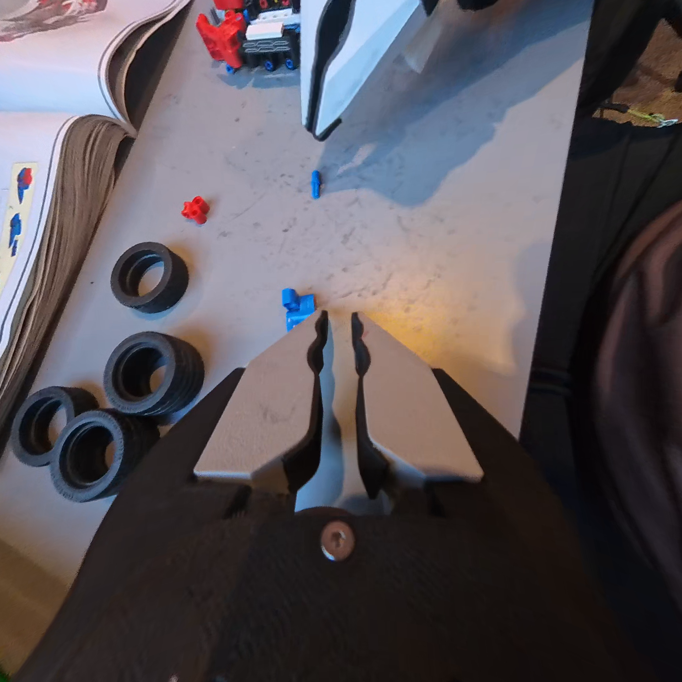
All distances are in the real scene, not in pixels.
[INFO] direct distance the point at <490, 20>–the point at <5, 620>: 446mm.
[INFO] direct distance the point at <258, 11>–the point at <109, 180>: 157mm.
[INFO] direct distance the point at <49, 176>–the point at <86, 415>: 153mm.
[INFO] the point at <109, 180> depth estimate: 208mm.
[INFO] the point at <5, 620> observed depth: 148mm.
